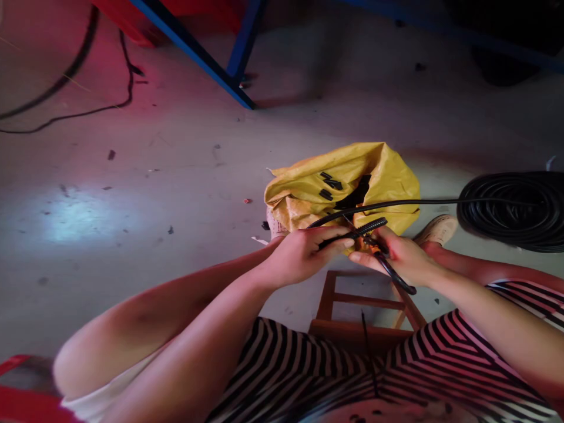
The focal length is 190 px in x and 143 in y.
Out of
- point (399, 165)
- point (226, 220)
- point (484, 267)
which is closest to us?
point (484, 267)

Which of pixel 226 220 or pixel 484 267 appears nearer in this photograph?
pixel 484 267

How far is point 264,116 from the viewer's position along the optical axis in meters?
0.710

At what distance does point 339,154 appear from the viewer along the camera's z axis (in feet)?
1.535

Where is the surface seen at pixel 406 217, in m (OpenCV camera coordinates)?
(0.367, 0.024, 0.485)

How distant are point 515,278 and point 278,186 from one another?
1.989 ft

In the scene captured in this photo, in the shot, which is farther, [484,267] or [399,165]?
[399,165]

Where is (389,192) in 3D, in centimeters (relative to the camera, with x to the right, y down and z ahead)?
(31.3, -7.9, 49.5)

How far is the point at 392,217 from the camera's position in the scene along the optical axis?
48.3 centimetres

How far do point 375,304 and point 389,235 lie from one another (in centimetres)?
45.7

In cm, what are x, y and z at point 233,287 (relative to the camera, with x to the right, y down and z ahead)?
(-5.0, 11.5, 25.7)

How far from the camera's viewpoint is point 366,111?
0.611 metres

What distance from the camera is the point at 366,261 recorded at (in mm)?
229

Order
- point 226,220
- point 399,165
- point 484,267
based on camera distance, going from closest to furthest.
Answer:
point 484,267 → point 399,165 → point 226,220

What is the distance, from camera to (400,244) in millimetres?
226

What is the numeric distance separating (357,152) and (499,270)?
0.488 metres

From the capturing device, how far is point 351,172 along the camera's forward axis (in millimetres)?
546

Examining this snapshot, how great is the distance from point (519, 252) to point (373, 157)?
0.814m

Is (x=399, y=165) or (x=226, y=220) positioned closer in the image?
(x=399, y=165)

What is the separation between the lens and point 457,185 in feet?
1.753

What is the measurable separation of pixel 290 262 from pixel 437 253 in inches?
19.87

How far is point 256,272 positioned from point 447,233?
2.149 feet

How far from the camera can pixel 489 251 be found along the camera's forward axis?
0.558 m
